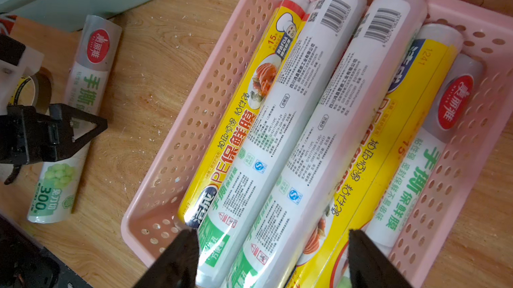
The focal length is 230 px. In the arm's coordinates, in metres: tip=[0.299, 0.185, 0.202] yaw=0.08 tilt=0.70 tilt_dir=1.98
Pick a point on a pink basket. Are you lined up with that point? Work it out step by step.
Pink basket: pixel (503, 39)
Going straight down, the gripper lands at: (309, 205)
Offset right in the image ≈ 0.160 m
Offset up in the image ≈ 0.127 m
Image right, in the arm's axes = (cos(yaw), sin(yaw)) = (cos(0.08), sin(0.08)) = (0.997, 0.080)
Image up, in the arm's axes = (-sin(yaw), cos(yaw)) = (-0.080, 0.997)
Move = offset right · image right + offset up · image up = 0.160 · (0.997, 0.080) + 0.127 · (-0.080, 0.997) = (0.149, 0.139) m
New position = tip + move = (0.299, 0.185) + (0.149, 0.139) = (0.448, 0.324) m
Distance to move = √(0.149² + 0.139²) = 0.204 m
Lined up (within 0.02 m)? 0.204 ≥ 0.02, so no
